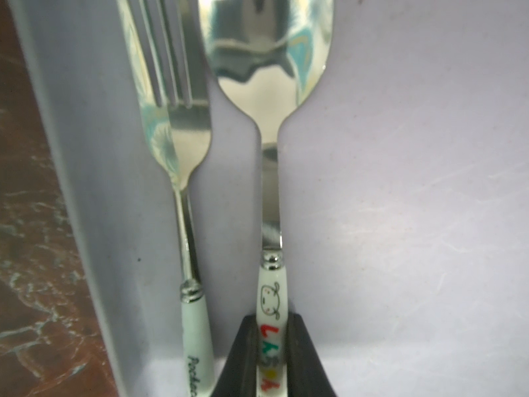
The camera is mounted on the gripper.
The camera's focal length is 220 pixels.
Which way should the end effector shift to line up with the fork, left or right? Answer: left
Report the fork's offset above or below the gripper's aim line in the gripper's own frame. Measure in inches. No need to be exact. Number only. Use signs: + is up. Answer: 3
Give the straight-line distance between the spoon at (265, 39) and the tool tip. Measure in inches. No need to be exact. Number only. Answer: 4
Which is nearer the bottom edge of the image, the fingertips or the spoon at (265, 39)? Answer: the fingertips
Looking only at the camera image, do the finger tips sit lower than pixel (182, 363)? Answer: no
